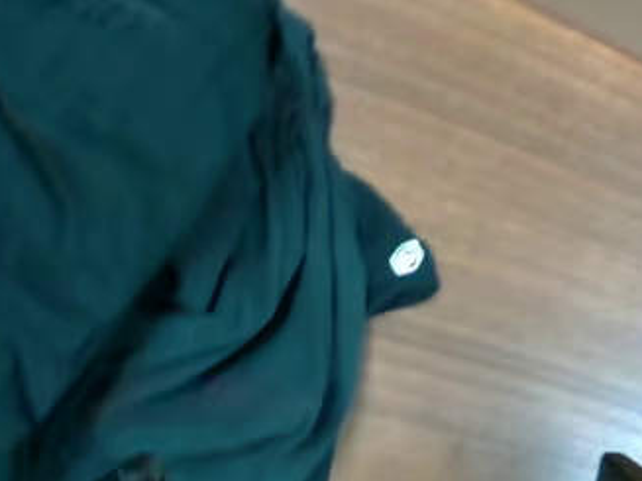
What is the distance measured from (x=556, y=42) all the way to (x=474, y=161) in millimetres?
106

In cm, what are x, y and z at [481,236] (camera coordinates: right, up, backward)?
(9.9, 0.2, -38.3)

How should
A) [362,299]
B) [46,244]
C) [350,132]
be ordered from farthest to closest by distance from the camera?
[350,132] > [362,299] > [46,244]

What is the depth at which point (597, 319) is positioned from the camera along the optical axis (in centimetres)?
38.8

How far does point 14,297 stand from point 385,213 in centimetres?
19.1

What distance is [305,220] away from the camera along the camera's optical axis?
0.319m

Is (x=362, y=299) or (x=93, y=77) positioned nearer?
(x=93, y=77)

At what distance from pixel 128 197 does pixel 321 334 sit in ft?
0.381

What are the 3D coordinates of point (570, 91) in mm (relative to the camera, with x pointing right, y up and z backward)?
(165, 99, -409)

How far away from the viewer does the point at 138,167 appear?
241 millimetres

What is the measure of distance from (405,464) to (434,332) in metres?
0.076

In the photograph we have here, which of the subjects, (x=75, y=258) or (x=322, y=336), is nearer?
(x=75, y=258)

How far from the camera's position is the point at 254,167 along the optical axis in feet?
0.984

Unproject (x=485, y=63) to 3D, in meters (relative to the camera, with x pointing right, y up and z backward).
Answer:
(0.106, 0.113, -0.402)

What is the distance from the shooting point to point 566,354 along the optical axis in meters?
0.381

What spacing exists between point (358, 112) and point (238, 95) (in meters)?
0.138

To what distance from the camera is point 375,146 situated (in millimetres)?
380

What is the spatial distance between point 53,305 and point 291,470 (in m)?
0.132

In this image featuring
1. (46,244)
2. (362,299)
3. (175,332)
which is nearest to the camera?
(46,244)

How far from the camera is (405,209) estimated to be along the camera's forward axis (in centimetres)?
37.8

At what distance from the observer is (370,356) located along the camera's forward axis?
0.360 m

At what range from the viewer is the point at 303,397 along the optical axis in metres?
0.290
